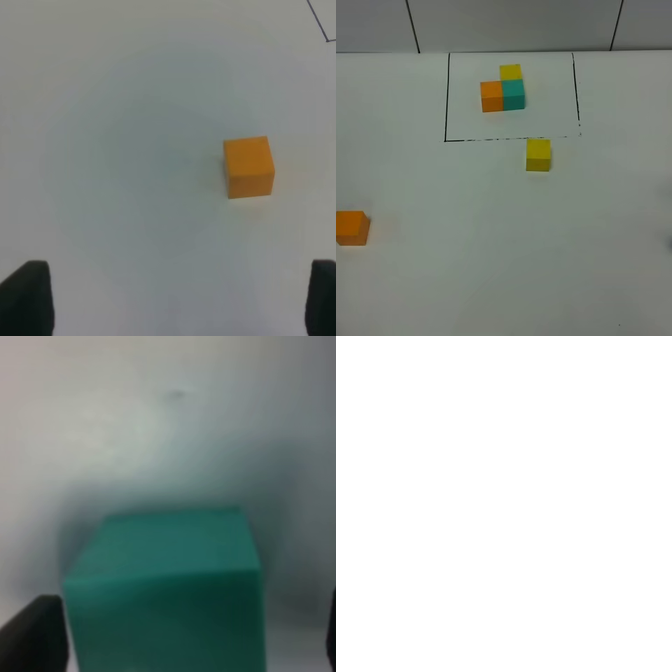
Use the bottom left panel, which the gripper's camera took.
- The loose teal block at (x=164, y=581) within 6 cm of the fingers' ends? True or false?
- True.
